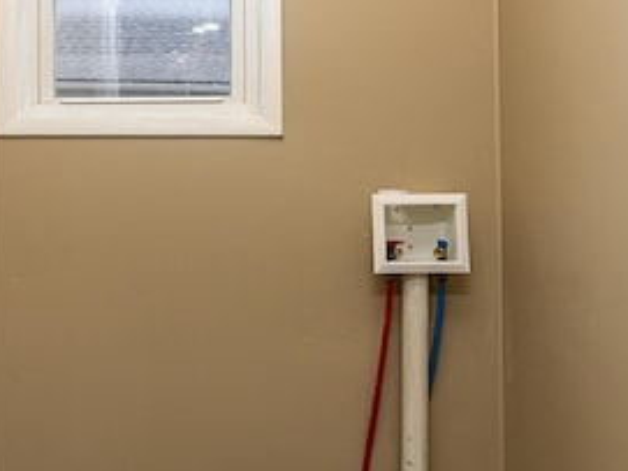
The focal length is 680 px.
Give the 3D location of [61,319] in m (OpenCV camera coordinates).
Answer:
(-0.66, 0.22, 1.67)

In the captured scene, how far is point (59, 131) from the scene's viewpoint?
1700mm

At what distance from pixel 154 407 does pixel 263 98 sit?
85 cm

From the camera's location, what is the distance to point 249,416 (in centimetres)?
172

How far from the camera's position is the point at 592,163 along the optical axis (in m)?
1.43

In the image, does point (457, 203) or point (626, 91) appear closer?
point (626, 91)

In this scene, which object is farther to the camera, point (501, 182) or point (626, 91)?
point (501, 182)

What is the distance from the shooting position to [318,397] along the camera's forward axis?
1.75 metres

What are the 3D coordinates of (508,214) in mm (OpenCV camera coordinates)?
(477, -43, 1827)

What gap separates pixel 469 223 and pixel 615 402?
0.67 meters

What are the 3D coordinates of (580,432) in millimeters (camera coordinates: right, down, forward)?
(521, 400, 1420)

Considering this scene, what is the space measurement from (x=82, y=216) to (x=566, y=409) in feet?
3.98

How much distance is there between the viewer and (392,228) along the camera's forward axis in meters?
1.78

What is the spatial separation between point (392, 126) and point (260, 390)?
2.52 ft

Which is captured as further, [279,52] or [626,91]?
[279,52]

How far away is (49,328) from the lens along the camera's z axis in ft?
5.44

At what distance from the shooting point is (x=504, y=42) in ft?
6.15

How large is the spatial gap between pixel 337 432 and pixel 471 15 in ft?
3.74

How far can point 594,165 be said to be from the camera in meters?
1.42

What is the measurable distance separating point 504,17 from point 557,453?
1080 mm

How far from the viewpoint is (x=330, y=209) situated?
1798 mm
